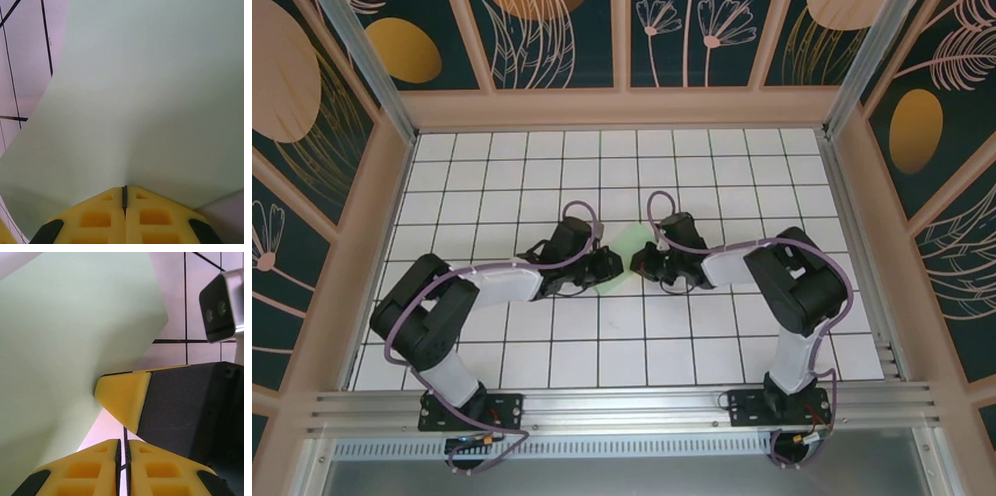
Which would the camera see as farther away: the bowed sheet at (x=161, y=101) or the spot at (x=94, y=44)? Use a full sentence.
Of the bowed sheet at (x=161, y=101) and the spot at (x=94, y=44), the more remote from the camera is the spot at (x=94, y=44).
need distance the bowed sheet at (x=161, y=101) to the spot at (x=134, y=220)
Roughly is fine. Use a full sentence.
The spot at (x=134, y=220) lies at a distance from the bowed sheet at (x=161, y=101) of about 4 centimeters.
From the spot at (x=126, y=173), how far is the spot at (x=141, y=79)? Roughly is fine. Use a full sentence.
The distance from the spot at (x=126, y=173) to the spot at (x=141, y=79) is 4 centimeters.
